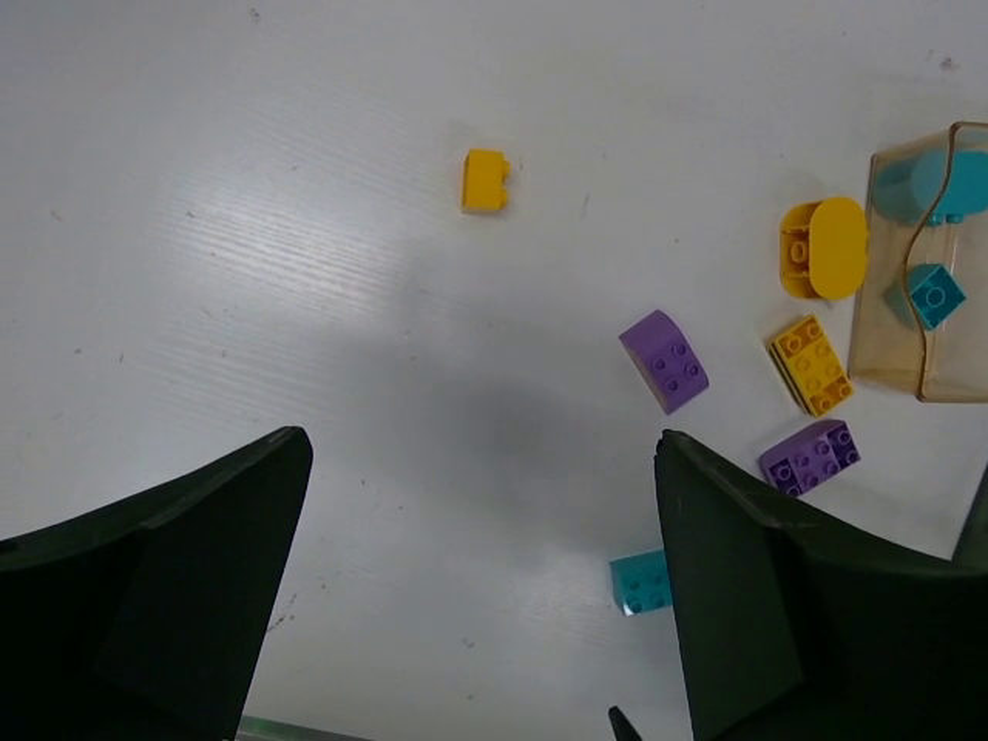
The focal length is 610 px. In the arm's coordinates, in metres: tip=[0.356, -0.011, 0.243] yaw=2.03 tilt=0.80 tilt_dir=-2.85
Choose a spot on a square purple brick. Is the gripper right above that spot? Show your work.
Square purple brick: at (809, 457)
Going straight down, the gripper lands at: (423, 367)
Offset right in the image ≈ 0.252 m
Offset up in the image ≈ -0.060 m
Image right, in the arm's axes = (cos(yaw), sin(yaw)) = (cos(2.03), sin(2.03)) = (-0.443, 0.896)
Image up, in the arm's axes = (-sin(yaw), cos(yaw)) = (-0.896, -0.443)
Move = offset right × image right + offset up × image up = 0.252 × (-0.443, 0.896) + (-0.060) × (-0.896, -0.443) = (-0.058, 0.252) m
New position = tip + move = (0.356, -0.011) + (-0.058, 0.252) = (0.298, 0.241) m
Distance to move = √((-0.058)² + 0.252²) = 0.259 m
Lined up (within 0.02 m)? 0.259 ≥ 0.02, so no
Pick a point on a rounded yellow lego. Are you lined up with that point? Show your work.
Rounded yellow lego: at (820, 247)
Going straight down, the gripper lands at: (423, 367)
Offset right in the image ≈ 0.240 m
Offset up in the image ≈ 0.075 m
Image right, in the arm's axes = (cos(yaw), sin(yaw)) = (cos(2.03), sin(2.03)) = (-0.443, 0.896)
Image up, in the arm's axes = (-sin(yaw), cos(yaw)) = (-0.896, -0.443)
Move = offset right × image right + offset up × image up = 0.240 × (-0.443, 0.896) + 0.075 × (-0.896, -0.443) = (-0.174, 0.182) m
New position = tip + move = (0.356, -0.011) + (-0.174, 0.182) = (0.182, 0.171) m
Distance to move = √((-0.174)² + 0.182²) = 0.252 m
Lined up (within 0.02 m)? 0.252 ≥ 0.02, so no
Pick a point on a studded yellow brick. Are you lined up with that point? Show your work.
Studded yellow brick: at (811, 365)
Going straight down, the gripper lands at: (423, 367)
Offset right in the image ≈ 0.250 m
Offset up in the image ≈ 0.002 m
Image right, in the arm's axes = (cos(yaw), sin(yaw)) = (cos(2.03), sin(2.03)) = (-0.443, 0.896)
Image up, in the arm's axes = (-sin(yaw), cos(yaw)) = (-0.896, -0.443)
Move = offset right × image right + offset up × image up = 0.250 × (-0.443, 0.896) + 0.002 × (-0.896, -0.443) = (-0.113, 0.223) m
New position = tip + move = (0.356, -0.011) + (-0.113, 0.223) = (0.243, 0.212) m
Distance to move = √((-0.113)² + 0.223²) = 0.250 m
Lined up (within 0.02 m)? 0.250 ≥ 0.02, so no
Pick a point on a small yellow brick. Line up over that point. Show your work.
Small yellow brick: at (485, 179)
Going straight down, the gripper lands at: (423, 367)
Offset right in the image ≈ 0.033 m
Offset up in the image ≈ 0.107 m
Image right, in the arm's axes = (cos(yaw), sin(yaw)) = (cos(2.03), sin(2.03)) = (-0.443, 0.896)
Image up, in the arm's axes = (-sin(yaw), cos(yaw)) = (-0.896, -0.443)
Move = offset right × image right + offset up × image up = 0.033 × (-0.443, 0.896) + 0.107 × (-0.896, -0.443) = (-0.110, -0.018) m
New position = tip + move = (0.356, -0.011) + (-0.110, -0.018) = (0.246, -0.029) m
Distance to move = √((-0.110)² + (-0.018)²) = 0.111 m
Lined up before moving (within 0.02 m)? 0.111 ≥ 0.02, so no
